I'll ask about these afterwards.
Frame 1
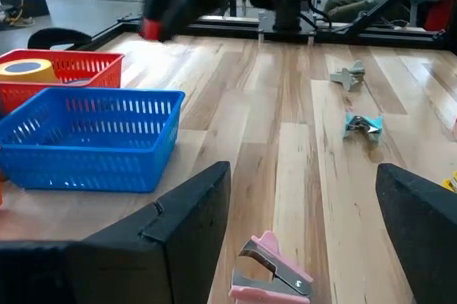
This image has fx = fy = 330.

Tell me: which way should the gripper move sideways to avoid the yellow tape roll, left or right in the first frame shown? right
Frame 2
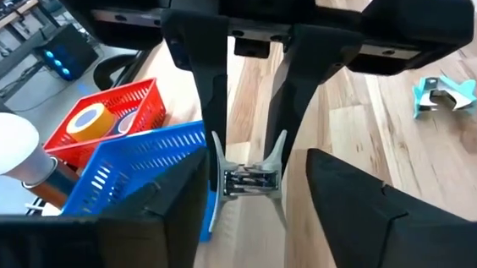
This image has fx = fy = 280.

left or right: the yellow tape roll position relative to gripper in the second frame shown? left
